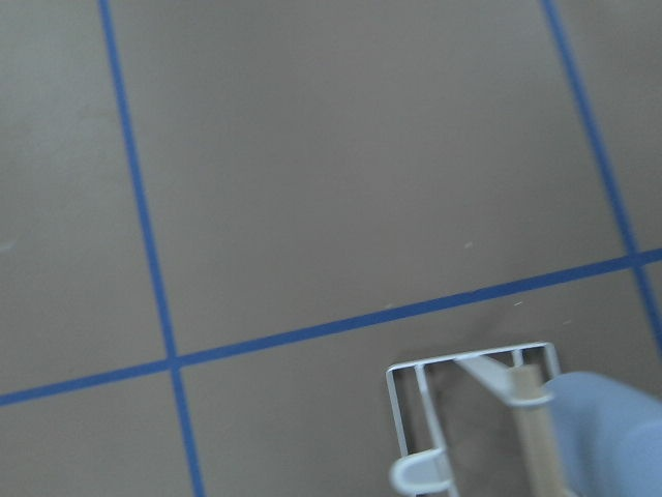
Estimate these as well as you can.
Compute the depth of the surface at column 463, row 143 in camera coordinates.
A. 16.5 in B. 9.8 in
A

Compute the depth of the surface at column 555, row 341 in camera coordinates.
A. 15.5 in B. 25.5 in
A

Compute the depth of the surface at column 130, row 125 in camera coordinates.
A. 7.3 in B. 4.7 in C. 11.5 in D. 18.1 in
D

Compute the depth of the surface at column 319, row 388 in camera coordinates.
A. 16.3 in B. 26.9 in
A

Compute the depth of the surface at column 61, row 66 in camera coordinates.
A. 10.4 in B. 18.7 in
B

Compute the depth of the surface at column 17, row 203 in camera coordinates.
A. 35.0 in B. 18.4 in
B

